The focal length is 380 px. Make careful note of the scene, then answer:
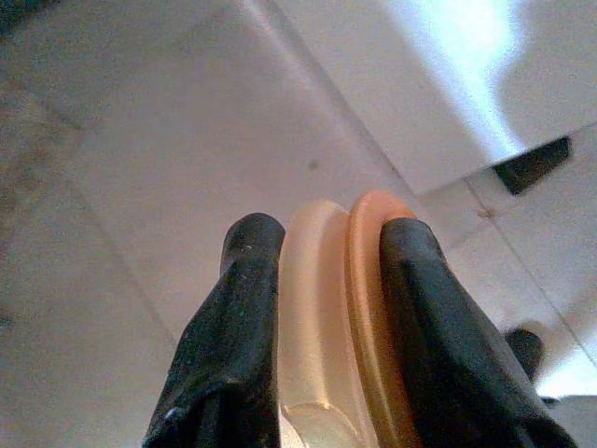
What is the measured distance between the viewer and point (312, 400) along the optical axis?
6.6 centimetres

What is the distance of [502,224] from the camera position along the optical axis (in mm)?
624

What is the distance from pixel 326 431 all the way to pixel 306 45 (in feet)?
1.925

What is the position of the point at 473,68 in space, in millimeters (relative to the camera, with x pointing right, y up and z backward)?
(126, 113, -273)

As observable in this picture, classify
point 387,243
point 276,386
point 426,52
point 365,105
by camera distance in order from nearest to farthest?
1. point 276,386
2. point 387,243
3. point 426,52
4. point 365,105

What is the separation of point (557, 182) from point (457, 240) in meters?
0.188

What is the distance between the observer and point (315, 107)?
0.649 metres

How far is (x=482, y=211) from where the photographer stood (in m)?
0.626

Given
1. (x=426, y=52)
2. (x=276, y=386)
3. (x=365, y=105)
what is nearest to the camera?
(x=276, y=386)

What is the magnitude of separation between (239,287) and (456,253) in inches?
25.00

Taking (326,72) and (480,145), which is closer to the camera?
(480,145)

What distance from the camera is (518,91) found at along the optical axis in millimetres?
251

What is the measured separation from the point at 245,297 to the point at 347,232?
36mm

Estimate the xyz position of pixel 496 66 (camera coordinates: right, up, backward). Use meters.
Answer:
(0.131, 0.105, -0.251)

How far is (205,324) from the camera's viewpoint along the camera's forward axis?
2.51 inches

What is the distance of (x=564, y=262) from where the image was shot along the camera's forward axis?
616 mm

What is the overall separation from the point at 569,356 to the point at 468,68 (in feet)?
1.906

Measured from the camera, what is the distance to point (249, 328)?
6.2cm

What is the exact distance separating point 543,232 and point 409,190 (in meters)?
0.228

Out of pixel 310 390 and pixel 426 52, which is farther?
pixel 426 52

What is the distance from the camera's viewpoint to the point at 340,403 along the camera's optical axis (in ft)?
0.221

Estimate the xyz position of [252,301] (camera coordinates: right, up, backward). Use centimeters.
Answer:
(-0.9, -1.4, -6.7)
